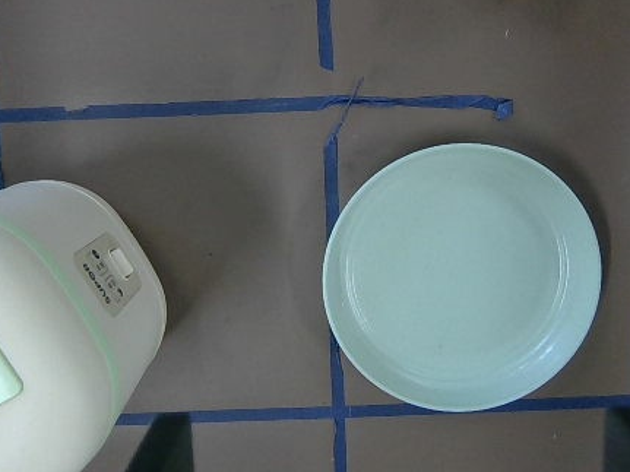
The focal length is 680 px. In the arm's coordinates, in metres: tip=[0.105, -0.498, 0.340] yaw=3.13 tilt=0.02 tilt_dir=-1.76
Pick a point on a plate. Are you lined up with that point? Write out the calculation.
Plate: at (462, 275)
Spot straight below the gripper: (360, 217)
Offset right in the image ≈ 0.075 m
Offset up in the image ≈ -0.047 m
Image right, in the arm's axes = (cos(yaw), sin(yaw)) = (cos(3.13), sin(3.13)) = (-1.000, 0.012)
Image up, in the arm's axes = (-sin(yaw), cos(yaw)) = (-0.012, -1.000)
Move = offset right × image right + offset up × image up = 0.075 × (-1.000, 0.012) + (-0.047) × (-0.012, -1.000) = (-0.074, 0.048) m
Goal = tip + move = (0.105, -0.498) + (-0.074, 0.048) = (0.031, -0.450) m
Distance to move = √((-0.074)² + 0.048²) = 0.088 m
Lined up (within 0.02 m)? 0.088 ≥ 0.02, so no
